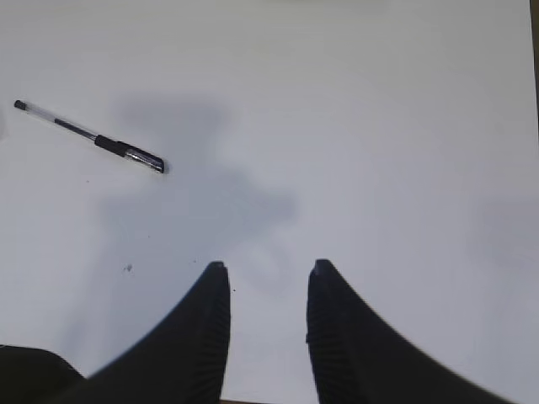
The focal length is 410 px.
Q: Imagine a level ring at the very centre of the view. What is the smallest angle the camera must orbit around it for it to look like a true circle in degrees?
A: 13 deg
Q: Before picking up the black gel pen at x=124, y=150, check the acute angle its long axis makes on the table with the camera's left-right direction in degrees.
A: 23 deg
